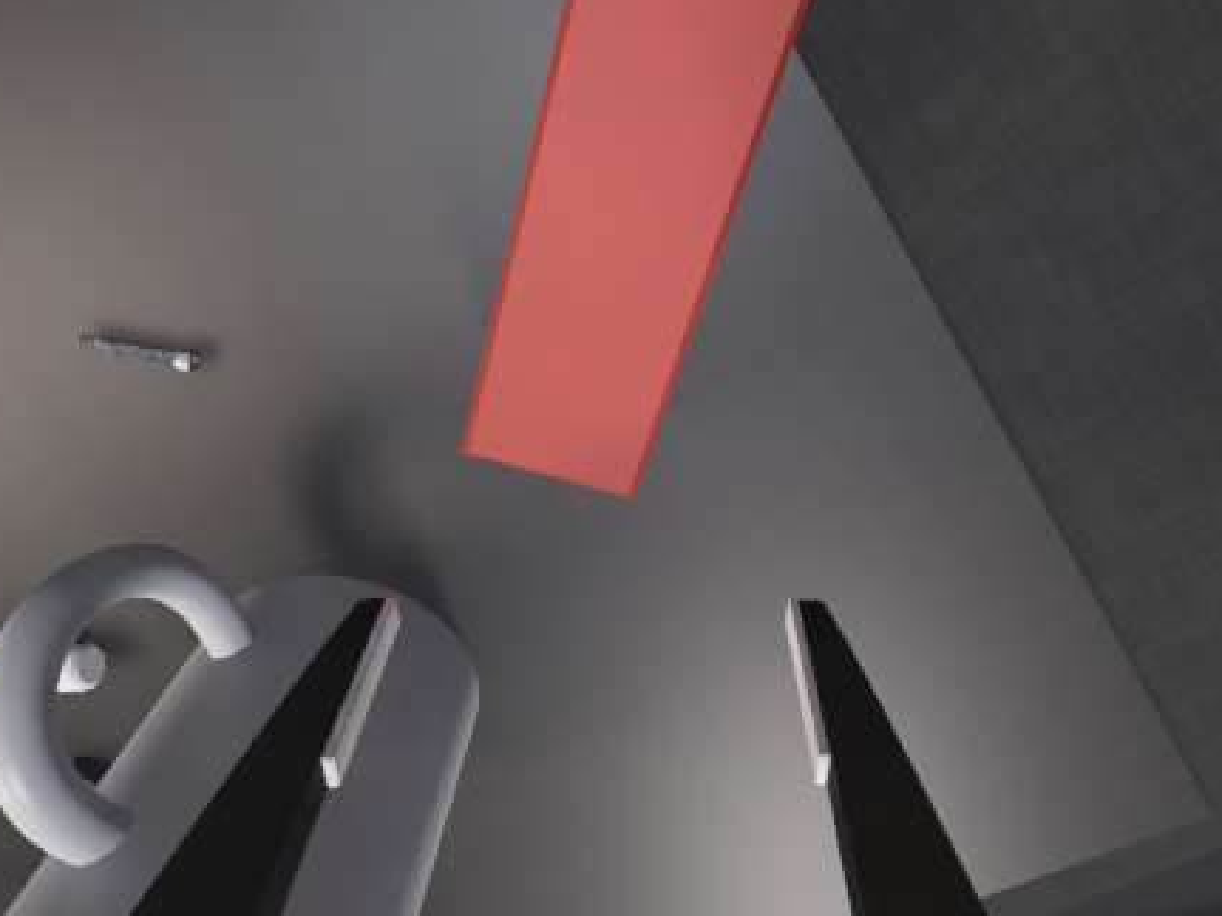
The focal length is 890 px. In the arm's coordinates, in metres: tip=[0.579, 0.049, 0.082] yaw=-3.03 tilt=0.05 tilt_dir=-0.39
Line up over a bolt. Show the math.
Bolt: pixel (143, 353)
Going straight down, the gripper lands at: (614, 476)
Offset right in the image ≈ -0.092 m
Offset up in the image ≈ 0.027 m
Image right, in the arm's axes = (cos(yaw), sin(yaw)) = (cos(-3.03), sin(-3.03)) = (-0.994, -0.111)
Image up, in the arm's axes = (-sin(yaw), cos(yaw)) = (0.111, -0.994)
Move = offset right × image right + offset up × image up = -0.092 × (-0.994, -0.111) + 0.027 × (0.111, -0.994) = (0.094, -0.017) m
New position = tip + move = (0.579, 0.049) + (0.094, -0.017) = (0.673, 0.032) m
Distance to move = √(0.094² + (-0.017)²) = 0.096 m
Already lined up (within 0.02 m)? 0.096 ≥ 0.02, so no
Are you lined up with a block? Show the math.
Block: pixel (636, 174)
Going straight down, the gripper lands at: (614, 476)
Offset right in the image ≈ 0.007 m
Offset up in the image ≈ 0.070 m
Image right, in the arm's axes = (cos(yaw), sin(yaw)) = (cos(-3.03), sin(-3.03)) = (-0.994, -0.111)
Image up, in the arm's axes = (-sin(yaw), cos(yaw)) = (0.111, -0.994)
Move = offset right × image right + offset up × image up = 0.007 × (-0.994, -0.111) + 0.070 × (0.111, -0.994) = (0.001, -0.070) m
New position = tip + move = (0.579, 0.049) + (0.001, -0.070) = (0.580, -0.021) m
Distance to move = √(0.001² + (-0.070)²) = 0.070 m
Lined up (within 0.02 m)? 0.070 ≥ 0.02, so no
